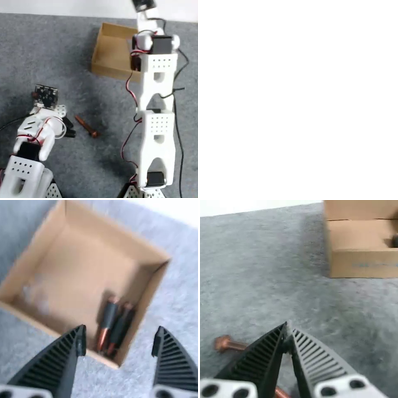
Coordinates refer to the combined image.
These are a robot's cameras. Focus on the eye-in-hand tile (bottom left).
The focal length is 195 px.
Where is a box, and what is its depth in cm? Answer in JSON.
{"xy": [24, 307], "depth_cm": 25.6}
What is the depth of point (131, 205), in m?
0.314
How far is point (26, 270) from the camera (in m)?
0.246
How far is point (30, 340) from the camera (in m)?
0.252
